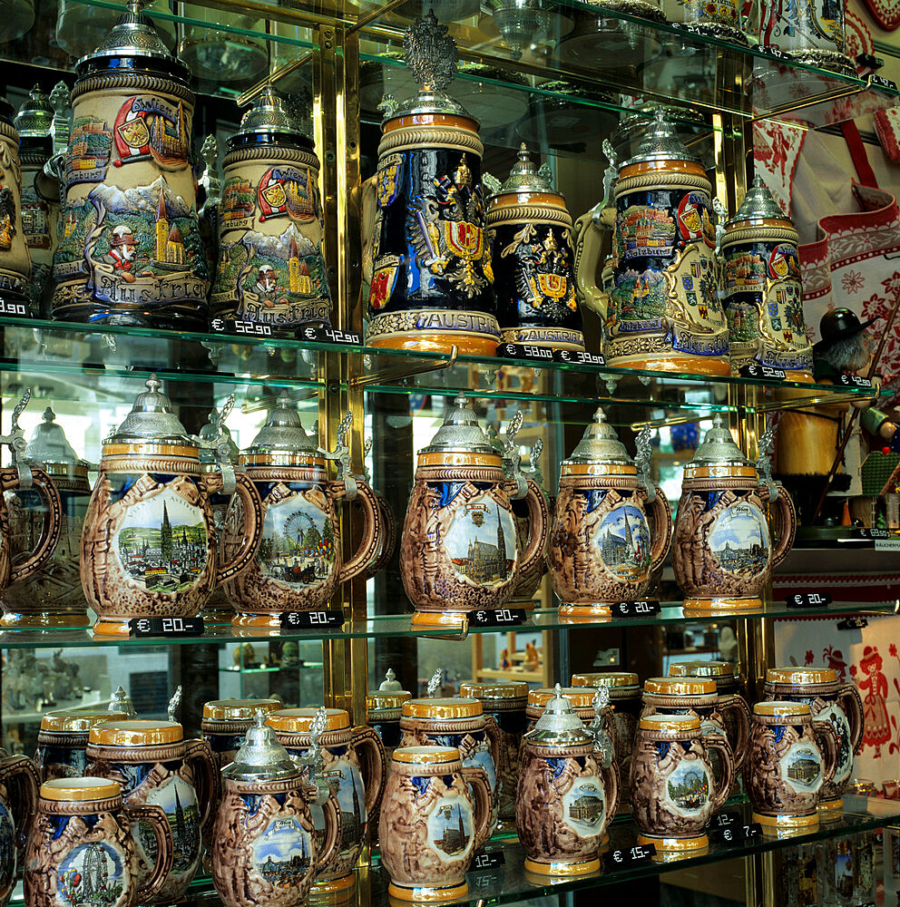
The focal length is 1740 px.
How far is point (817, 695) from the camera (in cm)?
171.3
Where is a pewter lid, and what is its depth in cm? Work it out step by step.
Pixel: (151, 420)
Opposite edges: (106, 438), (177, 416)
Apparent span = √((177 - 106)² + (438 - 416)²) = 74 px
True span ≈ 5.8 cm
Distance from the camera = focal length · true span / apparent span = 1740 · 5.8 / 74 = 136.4 cm
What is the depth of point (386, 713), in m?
1.57
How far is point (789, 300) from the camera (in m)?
1.77
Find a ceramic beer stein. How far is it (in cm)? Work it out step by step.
Pixel: (432, 214)
Opposite edges: (426, 15), (435, 350)
Apparent span = √((435 - 426)² + (350 - 15)²) = 335 px
True span ≈ 29.0 cm
Distance from the camera = focal length · true span / apparent span = 1740 · 29.0 / 335 = 150.6 cm
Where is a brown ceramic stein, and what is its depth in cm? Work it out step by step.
Pixel: (465, 525)
Opposite edges: (456, 627), (467, 400)
Apparent span = √((467 - 456)² + (627 - 400)²) = 227 px
True span ≈ 19.6 cm
Distance from the camera = focal length · true span / apparent span = 1740 · 19.6 / 227 = 150.2 cm
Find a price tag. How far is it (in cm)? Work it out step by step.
Pixel: (166, 627)
Opposite edges: (129, 627), (202, 627)
Apparent span = 202 - 129 = 73 px
True span ≈ 5.7 cm
Distance from the camera = focal length · true span / apparent span = 1740 · 5.7 / 73 = 135.9 cm
